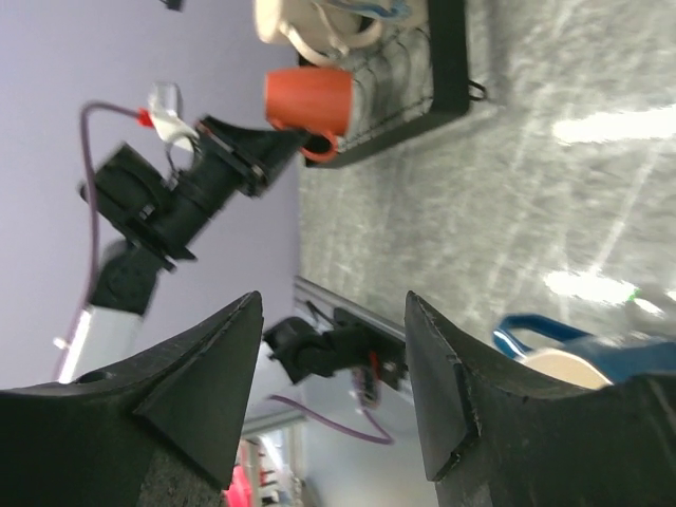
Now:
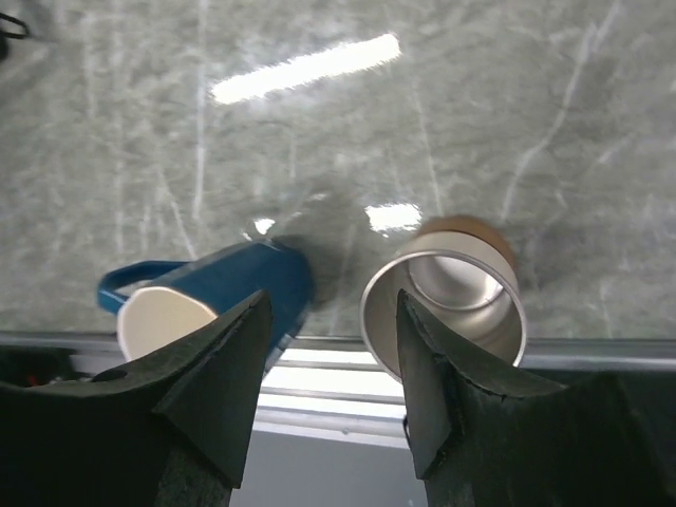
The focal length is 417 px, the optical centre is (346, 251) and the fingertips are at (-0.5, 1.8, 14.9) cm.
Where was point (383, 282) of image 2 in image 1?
out of view
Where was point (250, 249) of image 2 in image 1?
[662, 347]
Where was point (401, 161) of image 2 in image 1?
out of view
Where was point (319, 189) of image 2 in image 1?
out of view
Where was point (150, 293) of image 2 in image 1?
[564, 358]
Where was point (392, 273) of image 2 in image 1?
out of view
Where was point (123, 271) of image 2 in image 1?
[518, 318]
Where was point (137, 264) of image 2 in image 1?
[530, 315]
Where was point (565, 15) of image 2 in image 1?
out of view
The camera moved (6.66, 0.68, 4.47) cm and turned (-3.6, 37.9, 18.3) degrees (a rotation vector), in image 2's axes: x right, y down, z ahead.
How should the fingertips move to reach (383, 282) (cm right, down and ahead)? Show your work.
Same point in image 1: out of view, so can't triangulate
Depth by eye ≈ 21.6 cm
Right of the camera = (x - centre x) * depth / focal length = (383 - 346) * 21.6 / 417 = 1.9 cm
Down from the camera = (y - centre y) * depth / focal length = (282 - 251) * 21.6 / 417 = 1.6 cm
Offset = (right, down, depth) - fingertips = (1.9, 1.6, 21.6) - (-0.5, 1.8, 14.9) = (2.4, -0.2, 6.7) cm
Would closing now pinch that exact spot? no
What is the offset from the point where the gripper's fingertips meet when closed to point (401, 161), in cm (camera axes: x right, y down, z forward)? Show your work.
Same point in image 1: out of view, so can't triangulate
Depth by eye ≈ 25.8 cm
Right of the camera = (x - centre x) * depth / focal length = (401 - 346) * 25.8 / 417 = 3.4 cm
Down from the camera = (y - centre y) * depth / focal length = (161 - 251) * 25.8 / 417 = -5.6 cm
Offset = (right, down, depth) - fingertips = (3.4, -5.6, 25.8) - (-0.5, 1.8, 14.9) = (3.9, -7.4, 10.9) cm
Would closing now pinch that exact spot? no
